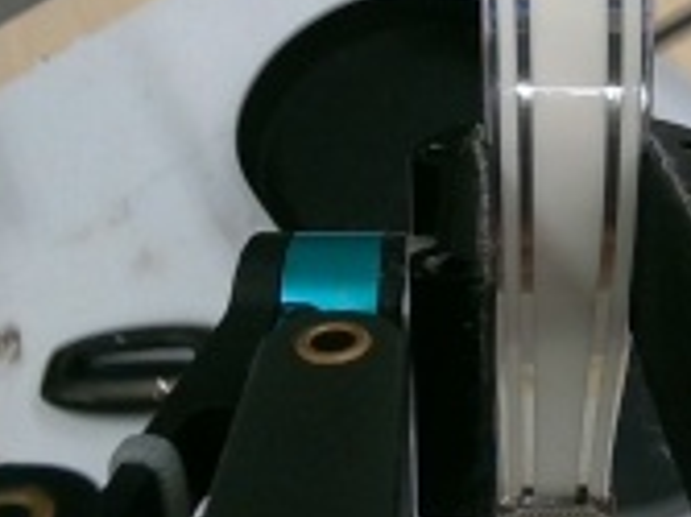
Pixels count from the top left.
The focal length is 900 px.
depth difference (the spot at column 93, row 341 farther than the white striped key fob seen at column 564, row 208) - 32.8 cm.
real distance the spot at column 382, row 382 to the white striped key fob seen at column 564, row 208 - 3.4 cm.
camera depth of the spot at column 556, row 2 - 8.3 cm.
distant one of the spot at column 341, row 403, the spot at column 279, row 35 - The spot at column 279, row 35.
